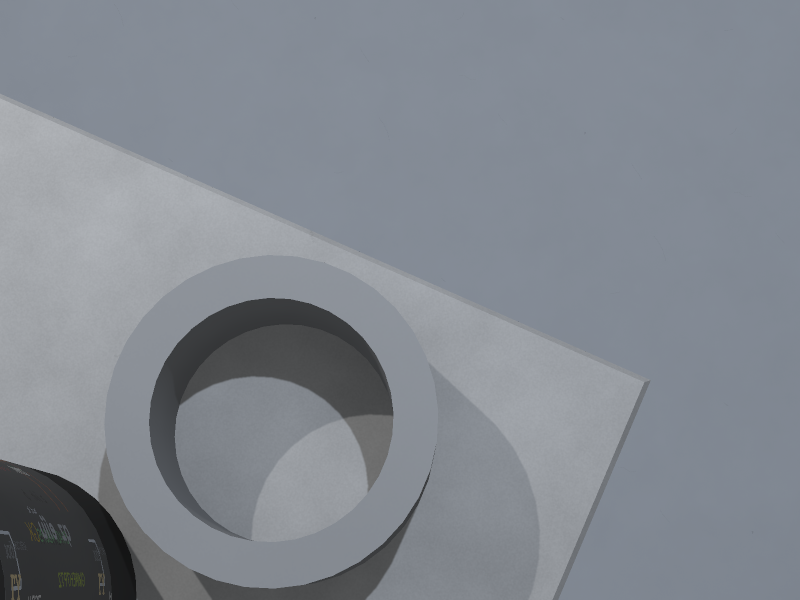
Q1. what depth is the surface at (x=74, y=100) at
[centimetres]
A1. 116.4 centimeters

Q2. Compute the depth of the surface at (x=133, y=494) in camera coordinates. [centimetres]
A2. 43.1 centimeters

Q3. How far is it from the surface at (x=133, y=494) over to the surface at (x=237, y=299)? [centimetres]
A3. 6.8 centimeters

Q4. Of the surface at (x=641, y=123) and the surface at (x=237, y=299), which one is farther from the camera?
A4. the surface at (x=641, y=123)

Q5. What's the depth of the surface at (x=21, y=178) in this frame? [centimetres]
A5. 50.0 centimeters

Q6. From this vantage point, how far off is the surface at (x=119, y=424)? [centimetres]
A6. 43.5 centimeters

Q7. What distance is the surface at (x=17, y=333) from the camera at? [centimetres]
A7. 49.0 centimeters

